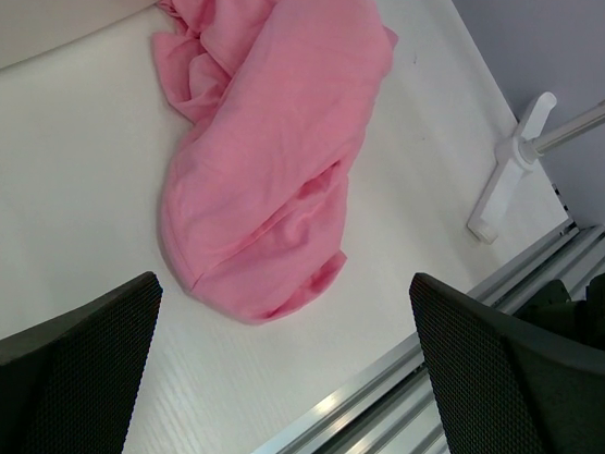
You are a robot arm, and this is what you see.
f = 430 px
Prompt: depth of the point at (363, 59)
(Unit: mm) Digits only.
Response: 371

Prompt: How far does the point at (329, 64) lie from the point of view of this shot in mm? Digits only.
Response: 354

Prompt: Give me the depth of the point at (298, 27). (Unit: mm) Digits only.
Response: 342

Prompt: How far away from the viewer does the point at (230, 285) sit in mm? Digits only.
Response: 320

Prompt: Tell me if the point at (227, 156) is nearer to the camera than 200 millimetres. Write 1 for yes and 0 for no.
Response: 0

